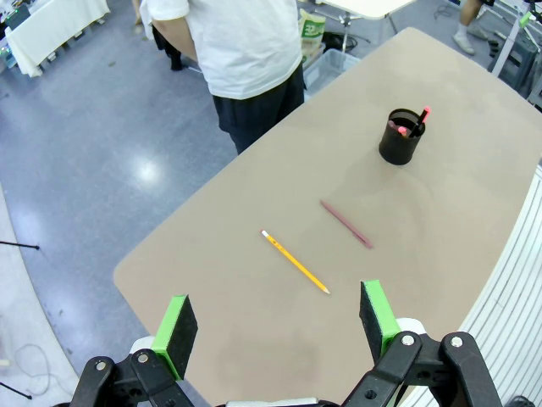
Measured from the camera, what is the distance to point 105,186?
72.92 inches

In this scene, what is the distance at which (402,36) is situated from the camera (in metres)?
0.863

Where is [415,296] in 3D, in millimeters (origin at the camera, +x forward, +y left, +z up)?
(533, -273, -166)

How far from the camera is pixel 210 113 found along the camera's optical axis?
2022 millimetres

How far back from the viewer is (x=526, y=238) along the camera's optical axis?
0.674 m

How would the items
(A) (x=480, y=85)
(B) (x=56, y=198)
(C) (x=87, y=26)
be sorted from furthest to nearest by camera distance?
(C) (x=87, y=26) → (B) (x=56, y=198) → (A) (x=480, y=85)

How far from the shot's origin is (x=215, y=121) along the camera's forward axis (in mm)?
1980

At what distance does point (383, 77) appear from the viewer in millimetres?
776

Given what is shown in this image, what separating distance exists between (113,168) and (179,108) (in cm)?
63.3

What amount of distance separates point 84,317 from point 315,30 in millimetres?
2241

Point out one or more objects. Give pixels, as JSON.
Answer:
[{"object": "black mesh pen holder", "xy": [400, 139]}]

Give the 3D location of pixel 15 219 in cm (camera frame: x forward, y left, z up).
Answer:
(183.6, 205.9, -7.5)

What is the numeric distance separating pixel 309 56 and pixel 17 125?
2.963 metres

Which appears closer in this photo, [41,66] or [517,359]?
[517,359]

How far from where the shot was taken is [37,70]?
8.373ft

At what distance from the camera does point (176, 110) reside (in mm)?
2071

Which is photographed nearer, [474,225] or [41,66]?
[474,225]

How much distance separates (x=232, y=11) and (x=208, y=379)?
86.7cm
